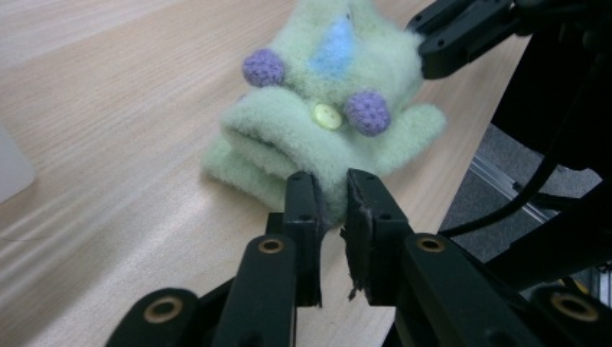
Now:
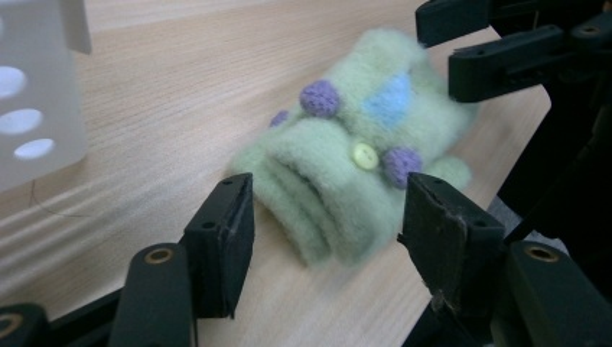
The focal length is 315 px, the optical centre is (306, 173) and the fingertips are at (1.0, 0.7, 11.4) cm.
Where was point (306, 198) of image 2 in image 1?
[277, 165]
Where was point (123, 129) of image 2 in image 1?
[72, 146]
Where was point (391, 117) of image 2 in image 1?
[339, 67]
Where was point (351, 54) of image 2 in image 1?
[290, 19]
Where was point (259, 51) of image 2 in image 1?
[202, 41]
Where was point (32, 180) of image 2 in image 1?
out of view
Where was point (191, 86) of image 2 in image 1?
[136, 90]
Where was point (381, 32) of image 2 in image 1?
out of view
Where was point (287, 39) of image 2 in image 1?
[231, 24]
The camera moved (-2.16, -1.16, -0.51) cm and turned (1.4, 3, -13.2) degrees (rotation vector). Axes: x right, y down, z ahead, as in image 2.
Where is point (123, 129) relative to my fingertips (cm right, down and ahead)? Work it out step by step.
Same point in image 1: (72, 146)
Lens distortion: small
Corrected for the turn = (72, 146) rotated by (-1.4, -3, 13.2) degrees = (59, 96)
Shift in x = 59 - 123 = -64 px
Pixels from centre = 59 - 306 = -247 px
Depth = (focal length × move right - pixels from centre × move ahead) / shift = (315 × (-2.16) - (-247) × (-0.51)) / (-64) = (-680.4 - 125.97) / (-64) = -806.37 / (-64) = 12.6 cm
Right of the camera = (x - centre x) × depth / focal length = (123 - 306) × 12.6 / 315 = -7.3 cm
Down from the camera = (y - centre y) × depth / focal length = (129 - 173) × 12.6 / 315 = -1.8 cm
From the fingertips = (right, down, depth) - fingertips = (-7.3, -1.8, 12.6) - (1.0, 0.7, 11.4) = (-8.3, -2.5, 1.2) cm
If I closed now, would that point be between the fingertips? no
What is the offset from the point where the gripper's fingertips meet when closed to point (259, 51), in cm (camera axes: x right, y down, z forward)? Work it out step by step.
Same point in image 1: (202, 41)
Lens distortion: small
Corrected for the turn = (202, 41) rotated by (-1.4, -3, 13.2) degrees = (217, 26)
Shift in x = 217 - 259 = -42 px
Pixels from centre = 217 - 306 = -89 px
Depth = (focal length × move right - pixels from centre × move ahead) / shift = (315 × (-2.16) - (-89) × (-0.51)) / (-42) = (-680.4 - 45.39) / (-42) = -725.79 / (-42) = 17.3 cm
Right of the camera = (x - centre x) × depth / focal length = (259 - 306) × 17.3 / 315 = -2.6 cm
Down from the camera = (y - centre y) × depth / focal length = (51 - 173) × 17.3 / 315 = -6.7 cm
From the fingertips = (right, down, depth) - fingertips = (-2.6, -6.7, 17.3) - (1.0, 0.7, 11.4) = (-3.6, -7.4, 5.9) cm
If I closed now, would that point be between the fingertips? no
